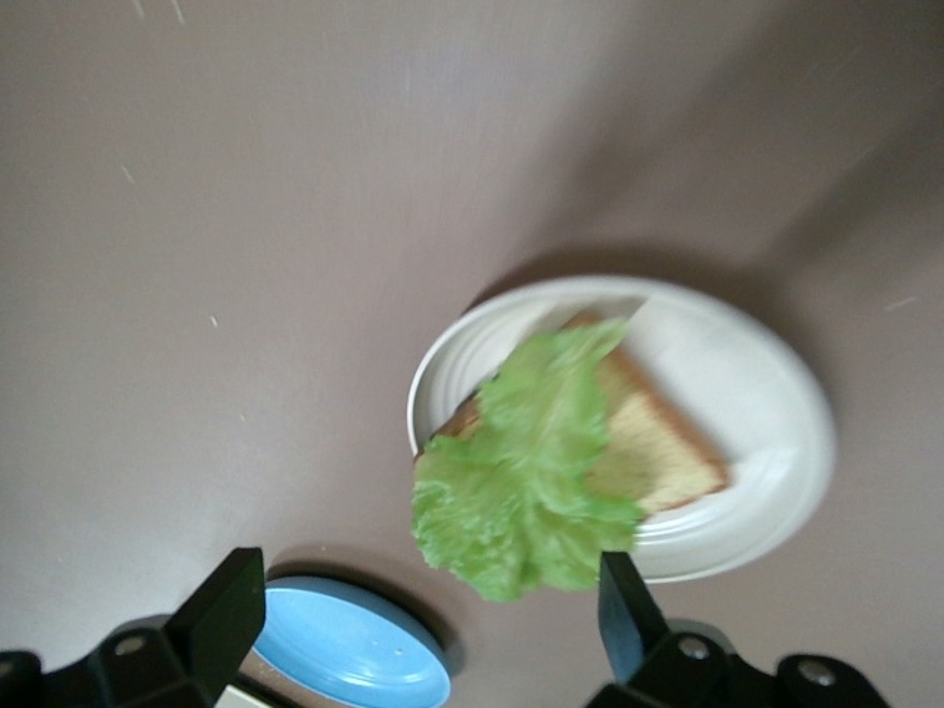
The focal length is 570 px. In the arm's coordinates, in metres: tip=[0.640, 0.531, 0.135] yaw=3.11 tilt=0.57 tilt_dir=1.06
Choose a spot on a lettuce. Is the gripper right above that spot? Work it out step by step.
Lettuce: pixel (531, 478)
Where the gripper would land: (529, 326)
Gap right in the image: about 0.011 m
Gap up in the image: about -0.062 m
Image right, in the arm's axes = (cos(yaw), sin(yaw)) = (cos(3.11), sin(3.11)) = (-1.000, 0.032)
Image up, in the arm's axes = (-sin(yaw), cos(yaw)) = (-0.032, -1.000)
Move = gap right * image right + gap up * image up = 0.011 * (-1.000, 0.032) + (-0.062) * (-0.032, -1.000) = (-0.009, 0.062) m
Target = tip + move = (0.640, 0.531) + (-0.009, 0.062) = (0.631, 0.593) m
Length of the move = sqrt((-0.009)^2 + 0.062^2) = 0.063 m
Lined up (within 0.02 m)? 0.063 >= 0.02, so no
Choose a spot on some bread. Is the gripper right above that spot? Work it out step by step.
Bread: pixel (664, 441)
Where the gripper would land: (529, 326)
Gap right in the image: about 0.069 m
Gap up in the image: about -0.041 m
Image right, in the arm's axes = (cos(yaw), sin(yaw)) = (cos(3.11), sin(3.11)) = (-1.000, 0.032)
Image up, in the arm's axes = (-sin(yaw), cos(yaw)) = (-0.032, -1.000)
Move = gap right * image right + gap up * image up = 0.069 * (-1.000, 0.032) + (-0.041) * (-0.032, -1.000) = (-0.068, 0.043) m
Target = tip + move = (0.640, 0.531) + (-0.068, 0.043) = (0.572, 0.574) m
Length of the move = sqrt((-0.068)^2 + 0.043^2) = 0.080 m
Lined up (within 0.02 m)? 0.080 >= 0.02, so no
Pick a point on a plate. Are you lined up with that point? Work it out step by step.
Plate: pixel (767, 382)
Where the gripper would land: (529, 326)
Gap right in the image: about 0.106 m
Gap up in the image: about -0.009 m
Image right, in the arm's axes = (cos(yaw), sin(yaw)) = (cos(3.11), sin(3.11)) = (-1.000, 0.032)
Image up, in the arm's axes = (-sin(yaw), cos(yaw)) = (-0.032, -1.000)
Move = gap right * image right + gap up * image up = 0.106 * (-1.000, 0.032) + (-0.009) * (-0.032, -1.000) = (-0.106, 0.012) m
Target = tip + move = (0.640, 0.531) + (-0.106, 0.012) = (0.534, 0.543) m
Length of the move = sqrt((-0.106)^2 + 0.012^2) = 0.107 m
Lined up (within 0.02 m)? 0.107 >= 0.02, so no
